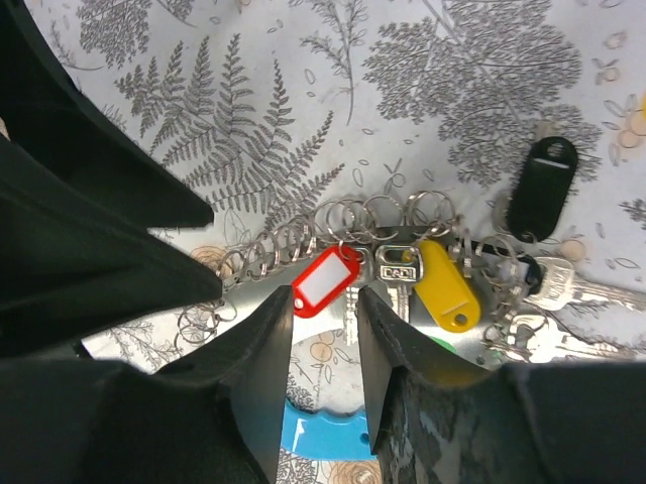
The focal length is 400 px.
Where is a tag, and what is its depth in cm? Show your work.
Location: (335, 269)
Opposite edges: (310, 266), (337, 295)
Size in pixels = √((337 - 310)² + (295 - 266)²) = 40 px
Actual size ≈ 2.1 cm
Depth = focal length × actual size / size in pixels = 400 × 2.1 / 40 = 21.0 cm
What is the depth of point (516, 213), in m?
0.180
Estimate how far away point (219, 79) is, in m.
0.223
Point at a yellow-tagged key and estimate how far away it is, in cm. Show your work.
Location: (445, 292)
Opposite edges: (420, 254), (468, 329)
Size in pixels = √((468 - 420)² + (329 - 254)²) = 89 px
Actual size ≈ 4.2 cm
Depth = focal length × actual size / size in pixels = 400 × 4.2 / 89 = 18.9 cm
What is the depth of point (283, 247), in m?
0.221
